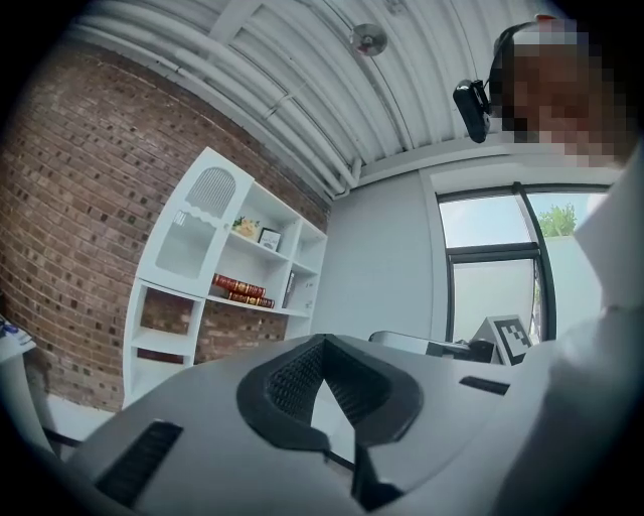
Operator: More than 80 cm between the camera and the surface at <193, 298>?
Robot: Nope
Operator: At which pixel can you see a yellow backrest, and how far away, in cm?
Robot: I can't see the yellow backrest here.
